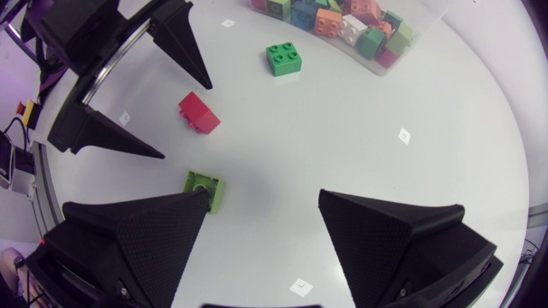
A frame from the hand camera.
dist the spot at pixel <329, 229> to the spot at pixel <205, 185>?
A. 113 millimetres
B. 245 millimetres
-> A
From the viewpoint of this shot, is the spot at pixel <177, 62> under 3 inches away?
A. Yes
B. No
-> B
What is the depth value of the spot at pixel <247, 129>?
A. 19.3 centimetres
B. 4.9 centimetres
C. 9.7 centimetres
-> A
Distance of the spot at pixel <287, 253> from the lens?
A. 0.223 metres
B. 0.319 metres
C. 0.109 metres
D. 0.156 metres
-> D
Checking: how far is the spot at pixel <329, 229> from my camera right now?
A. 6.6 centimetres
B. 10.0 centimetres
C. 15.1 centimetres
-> B
